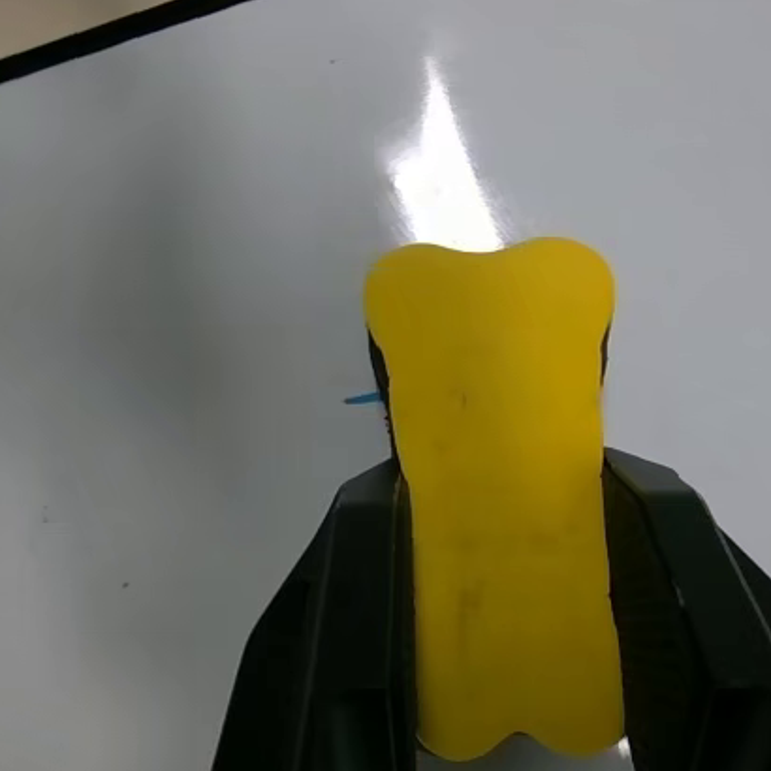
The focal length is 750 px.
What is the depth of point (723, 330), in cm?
12.7
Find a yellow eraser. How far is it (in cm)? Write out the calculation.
Pixel: (495, 397)
Edges: (488, 253), (504, 739)
Span in the image = √((504 - 488)² + (739 - 253)²) = 486 px
Real span ≈ 6.1 cm
Distance from the camera = focal length · real span / span in the image = 750 · 6.1 / 486 = 9.4 cm
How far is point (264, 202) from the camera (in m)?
0.131
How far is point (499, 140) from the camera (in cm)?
13.3
